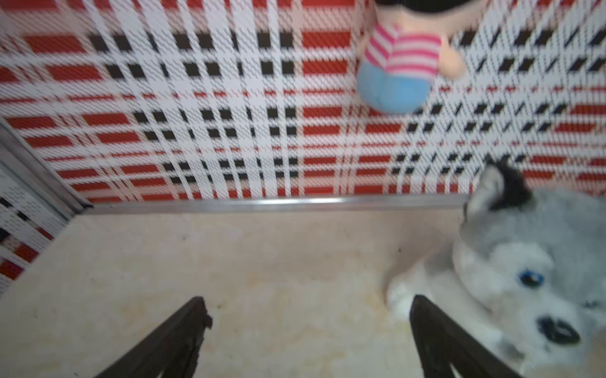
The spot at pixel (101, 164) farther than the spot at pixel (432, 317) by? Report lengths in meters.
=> 0.33m
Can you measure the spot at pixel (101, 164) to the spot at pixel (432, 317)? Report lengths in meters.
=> 0.56m
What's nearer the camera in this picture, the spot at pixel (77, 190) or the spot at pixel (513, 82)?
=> the spot at pixel (513, 82)
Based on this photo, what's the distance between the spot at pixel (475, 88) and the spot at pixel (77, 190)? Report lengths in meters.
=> 0.78m
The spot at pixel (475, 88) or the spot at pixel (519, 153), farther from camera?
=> the spot at pixel (519, 153)
